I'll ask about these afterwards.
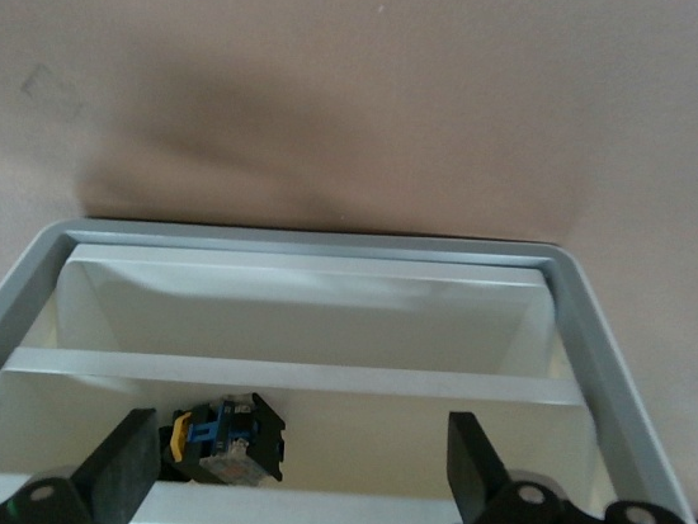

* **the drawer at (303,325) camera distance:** 29.7 centimeters.
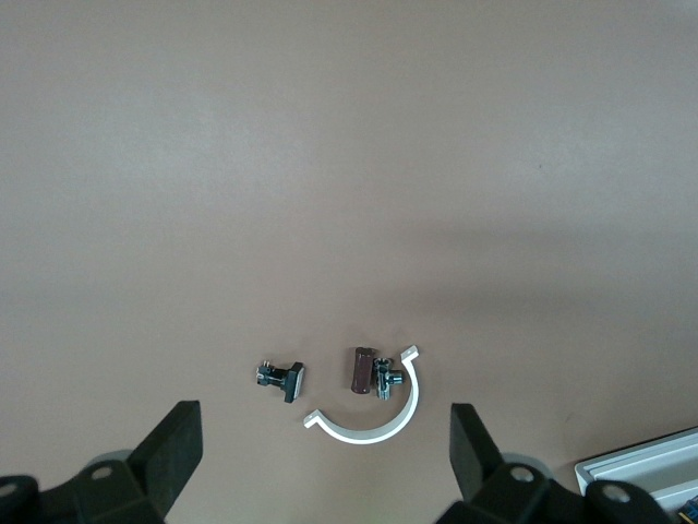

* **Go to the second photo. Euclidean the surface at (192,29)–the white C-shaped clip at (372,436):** 60.9 centimeters.
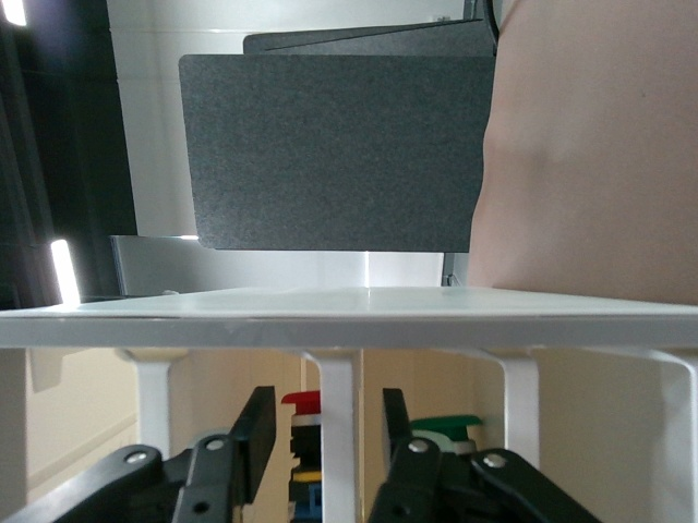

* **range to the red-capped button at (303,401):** 22.7 centimeters.
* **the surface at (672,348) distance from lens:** 15.5 centimeters.
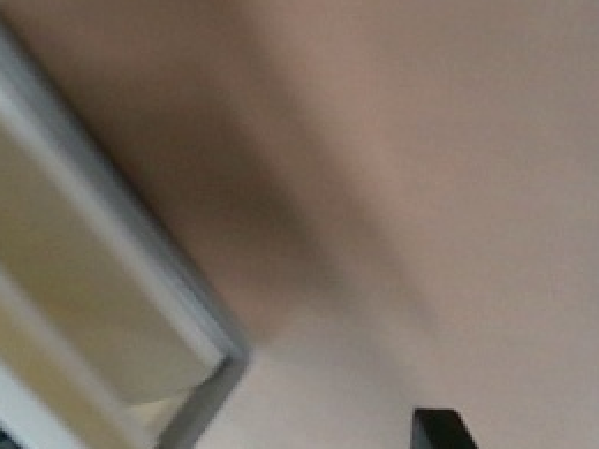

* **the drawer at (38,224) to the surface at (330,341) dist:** 20.5 centimeters.
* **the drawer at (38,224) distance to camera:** 56.1 centimeters.
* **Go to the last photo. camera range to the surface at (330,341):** 49.0 centimeters.
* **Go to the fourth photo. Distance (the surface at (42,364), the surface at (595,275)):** 31.6 centimeters.
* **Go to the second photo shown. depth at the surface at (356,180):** 57.2 centimeters.
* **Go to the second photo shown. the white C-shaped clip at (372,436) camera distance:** 62.9 centimeters.
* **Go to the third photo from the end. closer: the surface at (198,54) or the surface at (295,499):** The surface at (198,54).
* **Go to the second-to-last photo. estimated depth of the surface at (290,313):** 14.8 centimeters.
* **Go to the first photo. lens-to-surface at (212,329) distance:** 30.1 centimeters.
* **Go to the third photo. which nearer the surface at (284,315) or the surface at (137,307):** The surface at (284,315).
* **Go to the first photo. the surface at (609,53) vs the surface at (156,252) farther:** The surface at (156,252).
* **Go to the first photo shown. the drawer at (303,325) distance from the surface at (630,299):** 19.7 centimeters.
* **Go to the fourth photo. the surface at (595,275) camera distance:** 31.3 centimeters.
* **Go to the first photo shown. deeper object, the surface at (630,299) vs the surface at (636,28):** The surface at (630,299).
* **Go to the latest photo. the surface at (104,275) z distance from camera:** 56.0 centimeters.
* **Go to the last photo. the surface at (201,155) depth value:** 41.9 centimeters.
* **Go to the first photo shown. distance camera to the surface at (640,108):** 21.4 centimeters.
